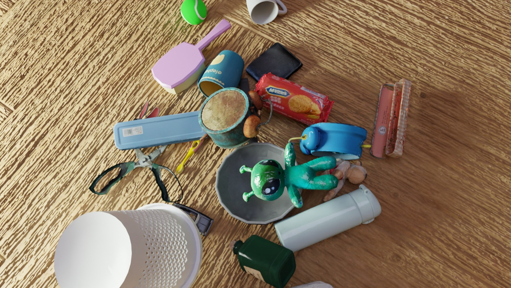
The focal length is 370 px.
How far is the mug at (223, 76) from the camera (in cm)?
85.3
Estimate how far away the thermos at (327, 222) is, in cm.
72.0
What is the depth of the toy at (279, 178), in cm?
70.7
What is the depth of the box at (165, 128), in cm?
81.6
